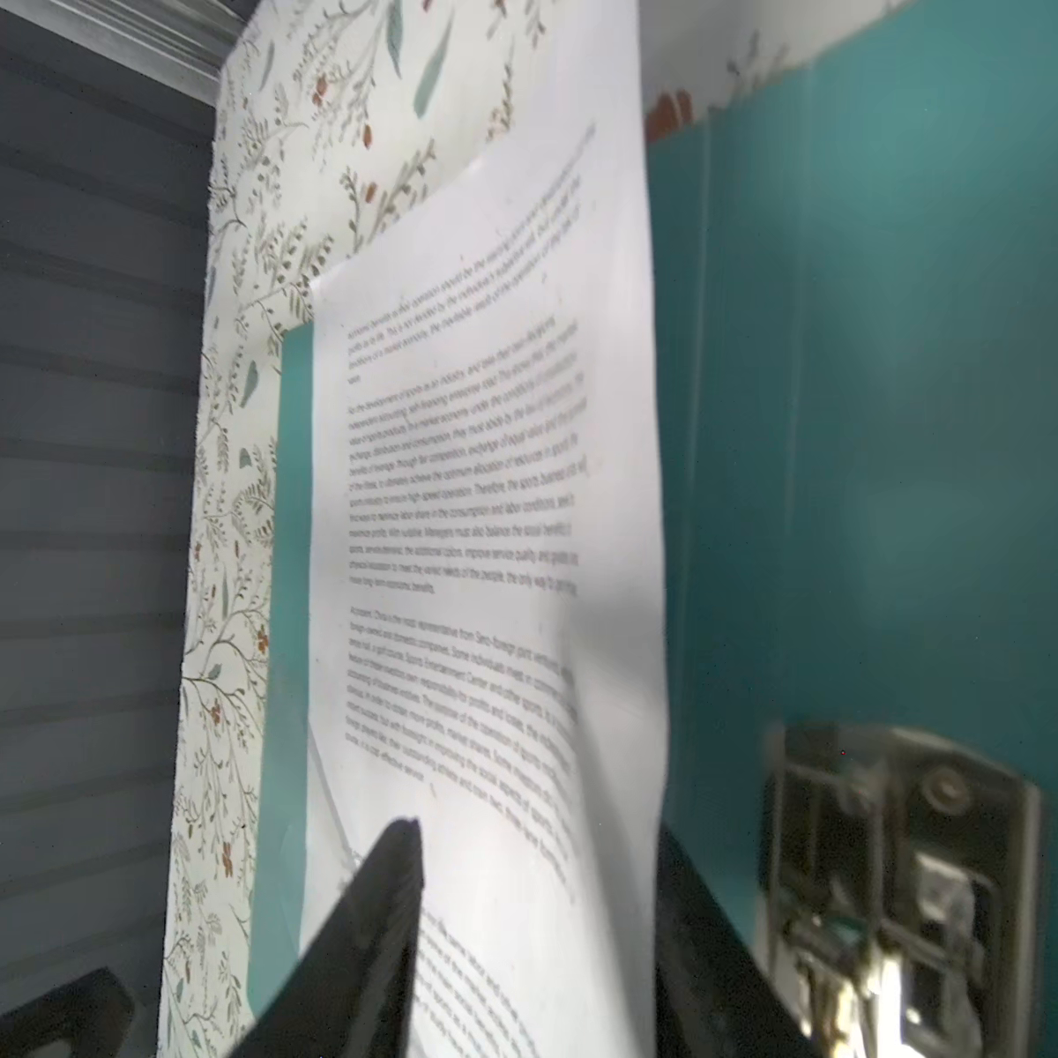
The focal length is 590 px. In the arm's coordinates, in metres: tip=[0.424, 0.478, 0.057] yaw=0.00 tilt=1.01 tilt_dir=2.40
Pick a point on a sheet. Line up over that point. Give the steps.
Sheet: at (489, 699)
Spot straight below the gripper: (665, 802)
Error right in the image: about -0.056 m
Error up in the image: about 0.013 m
Image right, in the arm's axes = (cos(yaw), sin(yaw)) = (cos(0.00), sin(0.00)) = (1.000, 0.000)
Image up, in the arm's axes = (-sin(yaw), cos(yaw)) = (0.000, 1.000)
Move = error right * image right + error up * image up = -0.056 * (1.000, 0.000) + 0.013 * (0.000, 1.000) = (-0.056, 0.013) m
New position = tip + move = (0.424, 0.478) + (-0.056, 0.013) = (0.368, 0.491) m
Length of the move = sqrt((-0.056)^2 + 0.013^2) = 0.057 m
Already lined up (within 0.02 m)? 0.057 >= 0.02, so no
